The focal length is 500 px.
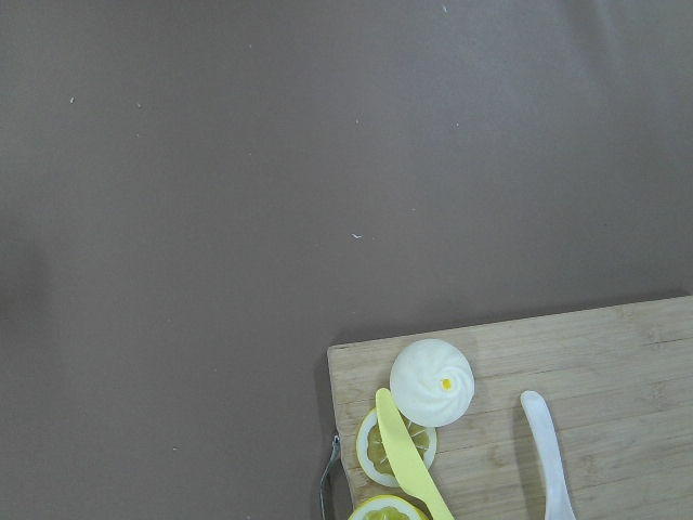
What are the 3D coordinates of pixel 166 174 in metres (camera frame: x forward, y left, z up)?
(0.374, 0.134, 0.065)

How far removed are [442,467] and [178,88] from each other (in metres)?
0.344

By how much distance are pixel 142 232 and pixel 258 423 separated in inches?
6.31

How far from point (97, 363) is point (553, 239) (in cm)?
36.4

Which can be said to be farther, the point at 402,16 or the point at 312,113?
the point at 402,16

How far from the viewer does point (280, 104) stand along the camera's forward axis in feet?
1.306

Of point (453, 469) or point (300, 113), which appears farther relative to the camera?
point (300, 113)

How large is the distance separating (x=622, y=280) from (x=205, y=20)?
40.5cm

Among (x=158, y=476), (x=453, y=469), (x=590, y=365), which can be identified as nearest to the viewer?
(x=158, y=476)

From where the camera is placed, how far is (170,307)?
14.17 inches

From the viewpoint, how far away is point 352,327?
15.02 inches

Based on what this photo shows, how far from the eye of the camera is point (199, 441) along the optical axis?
350 mm

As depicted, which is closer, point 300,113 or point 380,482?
point 380,482

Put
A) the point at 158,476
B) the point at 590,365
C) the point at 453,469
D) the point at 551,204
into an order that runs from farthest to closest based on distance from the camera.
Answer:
the point at 551,204 → the point at 590,365 → the point at 453,469 → the point at 158,476

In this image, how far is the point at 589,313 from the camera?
403 millimetres

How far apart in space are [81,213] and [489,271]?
0.312 m

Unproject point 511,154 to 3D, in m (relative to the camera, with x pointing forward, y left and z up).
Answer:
(0.429, -0.140, 0.092)

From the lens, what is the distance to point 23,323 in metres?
0.341

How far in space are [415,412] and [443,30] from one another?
12.51 inches

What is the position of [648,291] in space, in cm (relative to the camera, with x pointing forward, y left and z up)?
(43.2, -25.9, -2.5)

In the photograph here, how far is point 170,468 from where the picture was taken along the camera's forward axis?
344 millimetres

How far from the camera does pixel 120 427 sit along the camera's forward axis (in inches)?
13.46

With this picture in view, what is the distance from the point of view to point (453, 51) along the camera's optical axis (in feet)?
1.422
